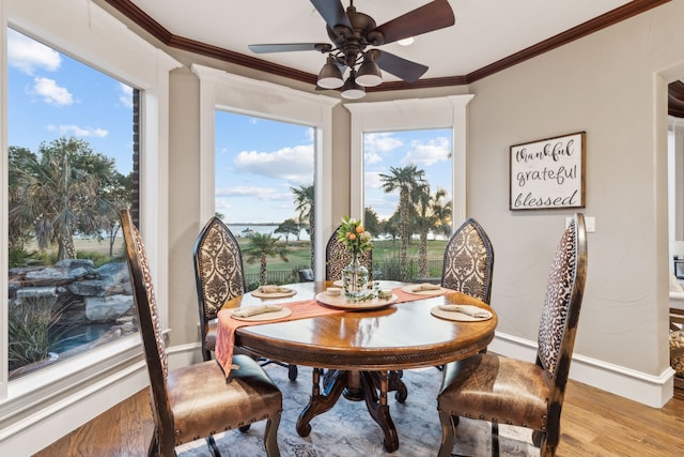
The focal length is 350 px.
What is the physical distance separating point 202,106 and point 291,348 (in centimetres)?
245

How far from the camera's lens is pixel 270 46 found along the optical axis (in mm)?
2086

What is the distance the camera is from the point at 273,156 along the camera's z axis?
356 centimetres

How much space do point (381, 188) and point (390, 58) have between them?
180 cm

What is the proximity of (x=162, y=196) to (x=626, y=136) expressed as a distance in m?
3.47

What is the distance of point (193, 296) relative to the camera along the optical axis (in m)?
3.02

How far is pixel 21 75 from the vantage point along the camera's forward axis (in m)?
1.96

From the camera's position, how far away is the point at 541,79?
9.93 ft

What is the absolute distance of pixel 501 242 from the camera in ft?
11.1

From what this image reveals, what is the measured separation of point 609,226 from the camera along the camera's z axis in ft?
8.53

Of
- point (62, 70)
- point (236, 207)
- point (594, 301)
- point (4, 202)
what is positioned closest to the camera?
point (4, 202)

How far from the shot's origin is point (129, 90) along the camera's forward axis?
2680mm

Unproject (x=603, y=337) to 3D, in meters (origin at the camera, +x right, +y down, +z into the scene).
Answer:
(1.94, 0.81, 2.63)

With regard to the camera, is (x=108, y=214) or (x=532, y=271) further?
(x=532, y=271)

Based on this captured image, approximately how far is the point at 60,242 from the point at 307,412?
5.96ft

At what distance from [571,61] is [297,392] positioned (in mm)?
3308

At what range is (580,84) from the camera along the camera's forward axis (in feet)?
9.06

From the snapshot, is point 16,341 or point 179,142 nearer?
point 16,341

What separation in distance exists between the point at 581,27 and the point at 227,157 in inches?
121

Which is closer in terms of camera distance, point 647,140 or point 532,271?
point 647,140

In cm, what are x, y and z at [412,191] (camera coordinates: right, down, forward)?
(77, -41, 388)

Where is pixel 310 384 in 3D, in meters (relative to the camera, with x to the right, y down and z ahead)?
(-0.24, 1.18, 2.66)

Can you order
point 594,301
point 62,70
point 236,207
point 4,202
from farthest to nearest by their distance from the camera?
point 236,207 → point 594,301 → point 62,70 → point 4,202
